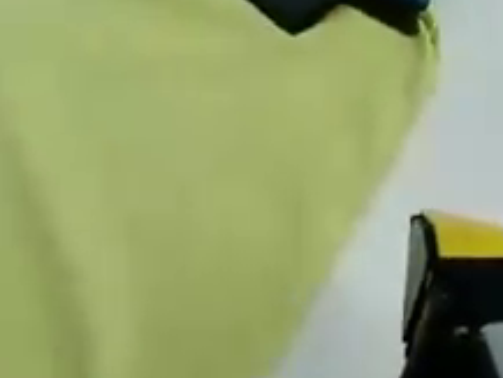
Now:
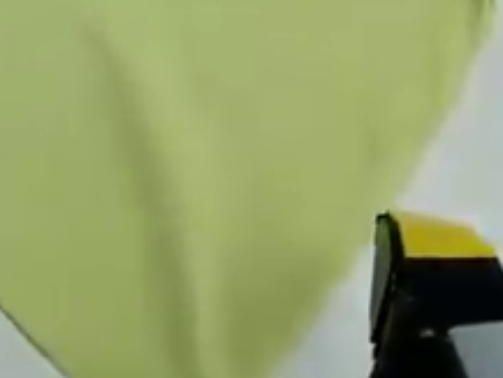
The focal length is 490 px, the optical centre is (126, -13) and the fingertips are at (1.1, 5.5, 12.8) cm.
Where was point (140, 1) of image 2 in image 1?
[48, 87]
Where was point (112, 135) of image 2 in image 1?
[20, 234]
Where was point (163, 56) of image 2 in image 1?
[70, 148]
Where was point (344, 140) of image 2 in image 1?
[262, 227]
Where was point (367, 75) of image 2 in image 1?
[288, 152]
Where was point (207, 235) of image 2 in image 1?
[112, 345]
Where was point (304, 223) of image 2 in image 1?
[215, 328]
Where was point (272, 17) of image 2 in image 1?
[184, 95]
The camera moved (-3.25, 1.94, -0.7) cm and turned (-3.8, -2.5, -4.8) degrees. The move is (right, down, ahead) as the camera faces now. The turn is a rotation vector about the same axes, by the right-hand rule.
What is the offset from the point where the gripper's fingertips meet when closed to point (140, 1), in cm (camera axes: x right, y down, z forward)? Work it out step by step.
In image 1: (48, 87)
Lens distortion: small
Corrected for the turn = (48, 87) rotated by (3.8, 2.5, 4.8) degrees = (64, 47)
Shift in x = 64 - 140 = -76 px
Pixels from centre = 64 - 126 = -62 px
Depth = (focal length * move right - pixels from centre * move ahead) / shift = (490 * (-3.25) - (-62) * (-0.7)) / (-76) = (-1592.5 - 43.4) / (-76) = -1635.9 / (-76) = 21.5 cm
Right of the camera = (x - centre x) * depth / focal length = (140 - 126) * 21.5 / 490 = 0.6 cm
Down from the camera = (y - centre y) * depth / focal length = (1 - (-13)) * 21.5 / 490 = 0.6 cm
From the fingertips = (right, down, depth) - fingertips = (0.6, 0.6, 21.5) - (1.1, 5.5, 12.8) = (-0.5, -4.9, 8.7) cm
If I closed now, would that point be between the fingertips? no
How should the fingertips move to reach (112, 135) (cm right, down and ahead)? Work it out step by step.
In image 1: (20, 234)
Lens distortion: too large to triangulate
Depth by eye ≈ 16.8 cm
Right of the camera ≈ -0.5 cm
Down from the camera ≈ 5.3 cm
From the fingertips = (right, down, depth) - fingertips = (-0.5, 5.3, 16.8) - (1.1, 5.5, 12.8) = (-1.6, -0.2, 4.0) cm
If I closed now, would that point be between the fingertips? no
